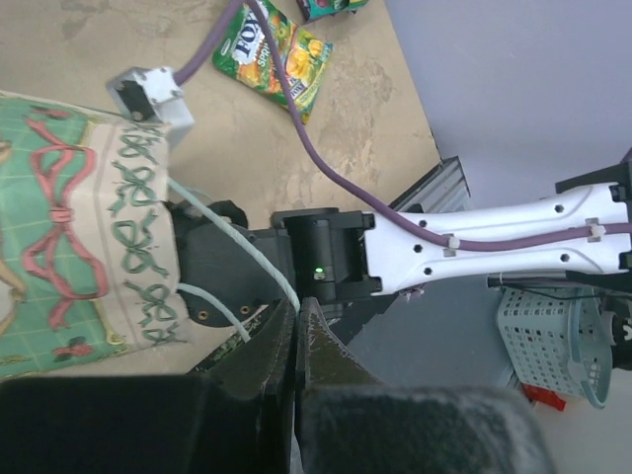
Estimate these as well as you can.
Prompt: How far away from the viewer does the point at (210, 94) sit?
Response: approximately 18.8 inches

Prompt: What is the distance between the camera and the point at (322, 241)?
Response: approximately 10.8 inches

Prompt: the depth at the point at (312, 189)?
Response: approximately 22.8 inches

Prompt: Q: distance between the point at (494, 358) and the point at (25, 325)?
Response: approximately 37.0 inches

